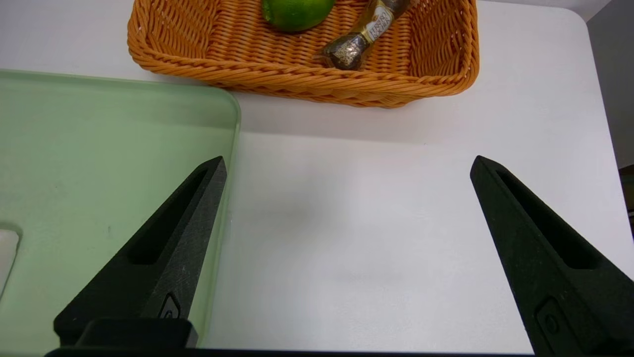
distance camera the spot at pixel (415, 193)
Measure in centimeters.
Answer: About 32.5 cm.
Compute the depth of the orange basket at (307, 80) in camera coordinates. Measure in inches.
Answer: The depth is 10.2 in.
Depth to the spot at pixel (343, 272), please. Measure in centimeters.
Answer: Around 29.8 cm.
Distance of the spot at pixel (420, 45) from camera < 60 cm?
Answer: Yes
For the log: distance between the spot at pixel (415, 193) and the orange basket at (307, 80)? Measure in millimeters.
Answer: Close to 157 mm.
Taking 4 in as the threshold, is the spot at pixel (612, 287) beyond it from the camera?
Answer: No
